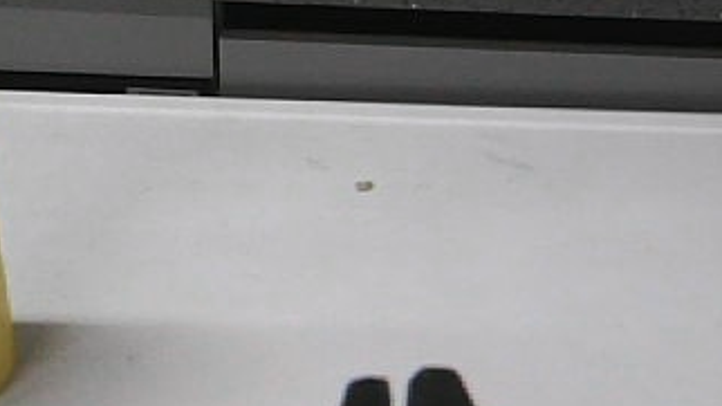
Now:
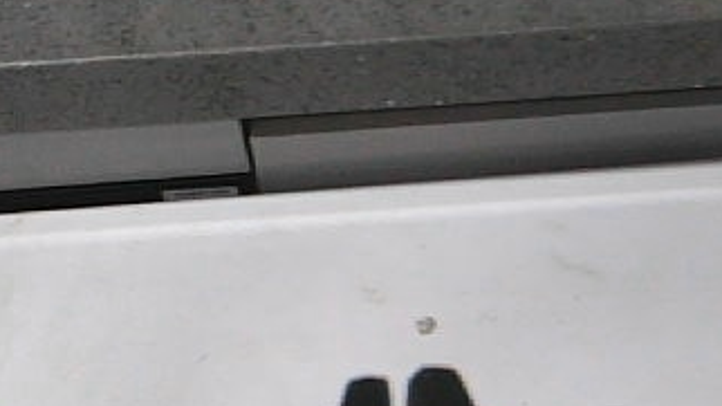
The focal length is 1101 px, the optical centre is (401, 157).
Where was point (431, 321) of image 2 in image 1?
[370, 184]
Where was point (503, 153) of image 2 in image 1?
[453, 83]
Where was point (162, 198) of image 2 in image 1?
[125, 92]
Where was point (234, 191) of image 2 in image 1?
[195, 93]
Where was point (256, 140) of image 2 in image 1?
[224, 42]
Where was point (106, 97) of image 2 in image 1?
out of view
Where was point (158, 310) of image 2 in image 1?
[109, 157]
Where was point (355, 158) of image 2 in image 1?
[315, 71]
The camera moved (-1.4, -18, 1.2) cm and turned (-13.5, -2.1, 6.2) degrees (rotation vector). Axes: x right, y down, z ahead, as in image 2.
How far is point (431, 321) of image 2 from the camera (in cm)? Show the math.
Match in image 1: (370, 184)
Lens distortion: small
Without the rotation = (370, 184) rotated by (13.5, 2.1, -6.2) degrees = (399, -77)
Disparity in y = -77 - 321 = -398 px
Pixels from centre = -77 - 157 = -234 px
Depth = (focal length * move down - pixels from centre * move ahead) / disparity = (1101 * (-18) - (-234) * 1.2) / (-398) = (-19818 - (-280.8)) / (-398) = -19537.2 / (-398) = 49.1 cm
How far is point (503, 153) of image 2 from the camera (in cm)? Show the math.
Match in image 1: (453, 83)
Lens distortion: small
Without the rotation = (453, 83) rotated by (13.5, 2.1, -6.2) degrees = (474, -195)
Disparity in y = -195 - 153 = -348 px
Pixels from centre = -195 - 157 = -352 px
Depth = (focal length * move down - pixels from centre * move ahead) / disparity = (1101 * (-18) - (-352) * 1.2) / (-348) = (-19818 - (-422.4)) / (-348) = -19395.6 / (-348) = 55.7 cm
